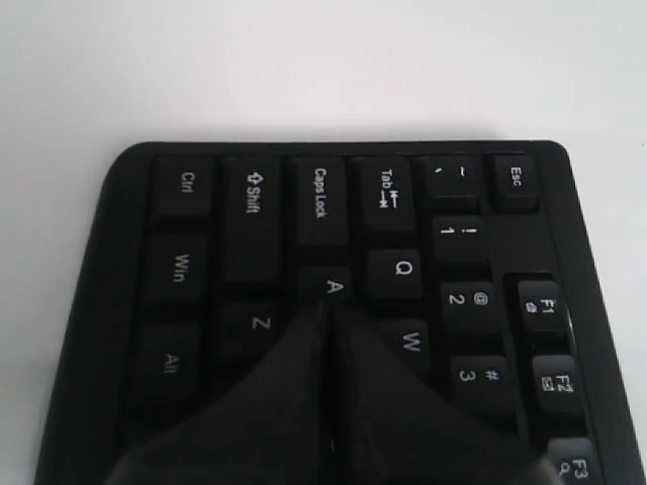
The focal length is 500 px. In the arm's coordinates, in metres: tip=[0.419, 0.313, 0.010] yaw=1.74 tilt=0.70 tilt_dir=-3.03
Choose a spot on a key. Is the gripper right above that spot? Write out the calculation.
Key: pixel (481, 391)
Where the gripper would land: (322, 367)
Gap right in the picture ≈ 0.037 m
Gap up in the picture ≈ -0.006 m
Picture right, in the arm's axes = (cos(yaw), sin(yaw)) = (cos(1.74), sin(1.74)) = (-0.168, 0.986)
Picture up, in the arm's axes = (-sin(yaw), cos(yaw)) = (-0.986, -0.168)
Move = gap right × picture right + gap up × picture up = 0.037 × (-0.168, 0.986) + (-0.006) × (-0.986, -0.168) = (0.000, 0.037) m
Target = tip + move = (0.419, 0.313) + (0.000, 0.037) = (0.419, 0.350) m
Distance to move = √(0.000² + 0.037²) = 0.037 m
Lined up (within 0.02 m)? 0.037 ≥ 0.02, so no
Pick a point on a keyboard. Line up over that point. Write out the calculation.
Keyboard: pixel (457, 241)
Where the gripper would land: (322, 367)
Gap right in the picture ≈ 0.035 m
Gap up in the picture ≈ 0.033 m
Picture right, in the arm's axes = (cos(yaw), sin(yaw)) = (cos(1.74), sin(1.74)) = (-0.168, 0.986)
Picture up, in the arm's axes = (-sin(yaw), cos(yaw)) = (-0.986, -0.168)
Move = gap right × picture right + gap up × picture up = 0.035 × (-0.168, 0.986) + 0.033 × (-0.986, -0.168) = (-0.038, 0.029) m
Target = tip + move = (0.419, 0.313) + (-0.038, 0.029) = (0.381, 0.342) m
Distance to move = √((-0.038)² + 0.029²) = 0.048 m
Lined up to begin with (within 0.02 m)? 0.048 ≥ 0.02, so no
